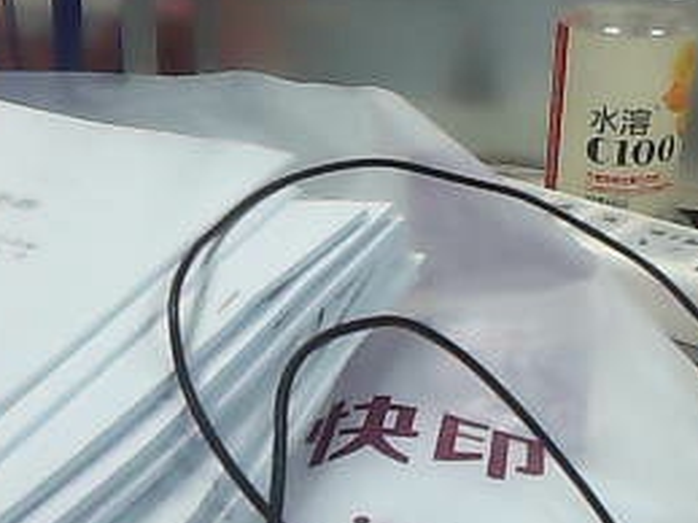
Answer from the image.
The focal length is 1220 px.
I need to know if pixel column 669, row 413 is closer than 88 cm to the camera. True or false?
True.

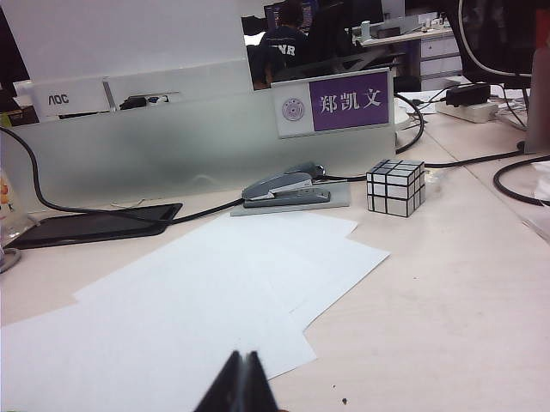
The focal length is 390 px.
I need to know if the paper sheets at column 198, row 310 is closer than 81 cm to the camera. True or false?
True.

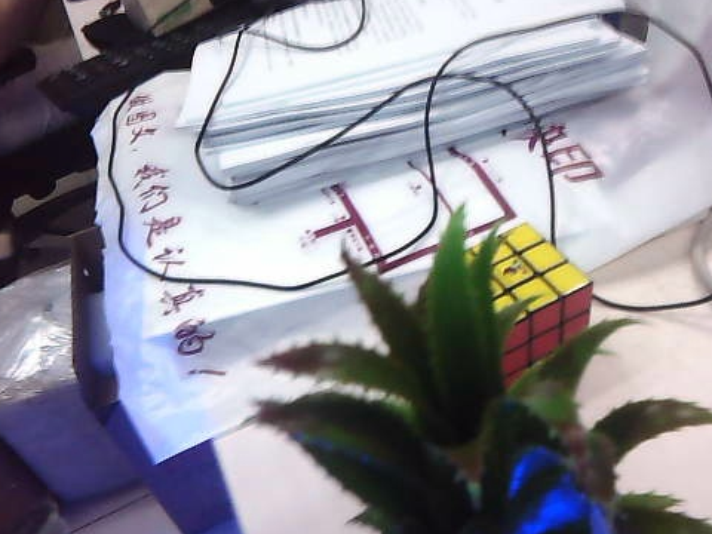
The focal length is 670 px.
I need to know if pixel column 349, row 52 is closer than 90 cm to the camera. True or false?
True.

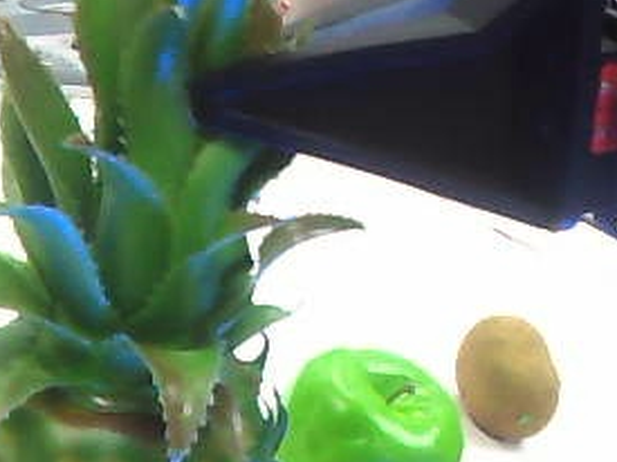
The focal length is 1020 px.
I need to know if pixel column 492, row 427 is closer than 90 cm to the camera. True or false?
True.

